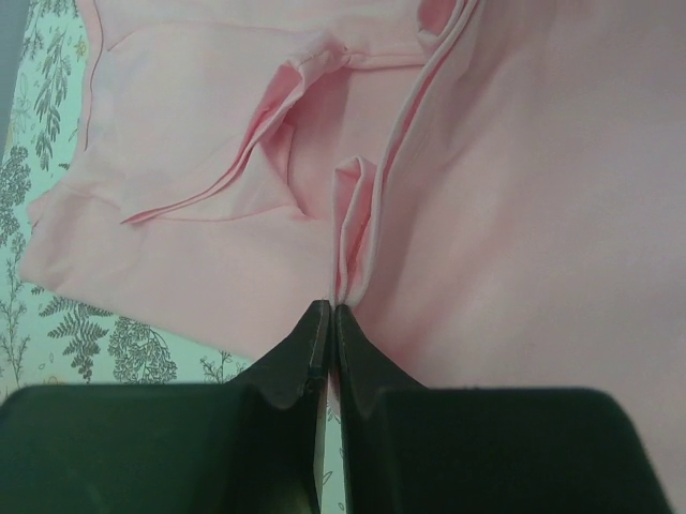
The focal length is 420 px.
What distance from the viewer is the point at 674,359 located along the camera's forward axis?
0.160 metres

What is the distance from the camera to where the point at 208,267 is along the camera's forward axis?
0.799 feet

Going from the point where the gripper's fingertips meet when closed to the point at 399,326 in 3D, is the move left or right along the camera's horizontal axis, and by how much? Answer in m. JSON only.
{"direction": "right", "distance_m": 0.031}

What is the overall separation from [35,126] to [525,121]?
344mm

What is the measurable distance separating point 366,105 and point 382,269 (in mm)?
83

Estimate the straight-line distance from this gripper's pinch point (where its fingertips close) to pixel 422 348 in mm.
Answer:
65

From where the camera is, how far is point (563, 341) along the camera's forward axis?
0.581 feet

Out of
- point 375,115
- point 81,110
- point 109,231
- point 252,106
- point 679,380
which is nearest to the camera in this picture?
point 679,380

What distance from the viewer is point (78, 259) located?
0.925 ft

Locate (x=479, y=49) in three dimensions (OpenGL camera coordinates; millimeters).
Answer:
(62, 91, -179)

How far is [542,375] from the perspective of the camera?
0.178 metres

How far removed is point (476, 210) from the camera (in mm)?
188

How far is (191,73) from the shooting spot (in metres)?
0.253

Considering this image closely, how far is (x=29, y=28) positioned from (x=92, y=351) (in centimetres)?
26.4

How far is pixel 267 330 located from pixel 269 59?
149 mm

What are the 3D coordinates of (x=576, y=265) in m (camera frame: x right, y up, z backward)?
(0.102, -0.002, -0.176)

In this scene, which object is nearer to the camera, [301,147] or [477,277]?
[477,277]

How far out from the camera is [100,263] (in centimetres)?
27.5

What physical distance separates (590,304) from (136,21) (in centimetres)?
31.4

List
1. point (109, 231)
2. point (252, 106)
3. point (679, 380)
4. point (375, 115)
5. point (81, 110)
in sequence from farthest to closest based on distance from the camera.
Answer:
point (81, 110) > point (109, 231) > point (252, 106) > point (375, 115) > point (679, 380)

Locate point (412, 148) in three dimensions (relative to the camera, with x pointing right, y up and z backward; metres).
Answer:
(0.034, 0.050, -0.185)

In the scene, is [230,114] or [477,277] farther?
[230,114]

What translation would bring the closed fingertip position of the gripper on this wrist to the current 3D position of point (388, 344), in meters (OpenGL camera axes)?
(0.027, -0.021, -0.047)

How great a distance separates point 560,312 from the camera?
17.8cm

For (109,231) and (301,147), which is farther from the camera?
(109,231)

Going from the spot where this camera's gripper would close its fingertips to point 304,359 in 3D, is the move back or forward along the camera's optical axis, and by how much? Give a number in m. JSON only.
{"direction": "back", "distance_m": 0.058}

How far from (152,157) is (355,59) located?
0.458 ft
